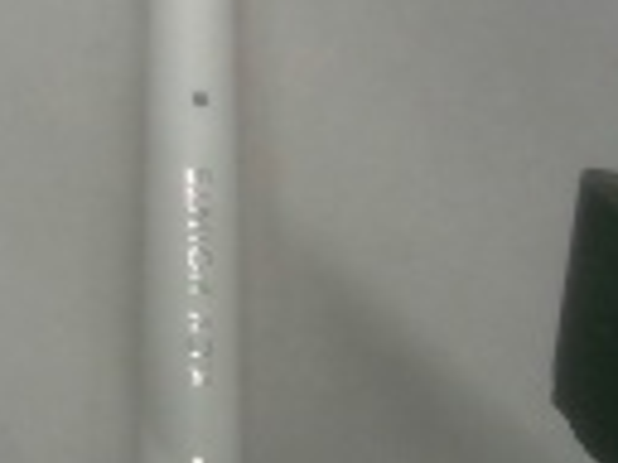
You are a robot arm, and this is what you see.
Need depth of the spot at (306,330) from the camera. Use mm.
143 mm
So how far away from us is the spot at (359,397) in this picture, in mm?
141 mm
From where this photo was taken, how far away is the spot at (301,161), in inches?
5.9 in
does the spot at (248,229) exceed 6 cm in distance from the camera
yes
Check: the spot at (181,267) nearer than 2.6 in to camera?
no
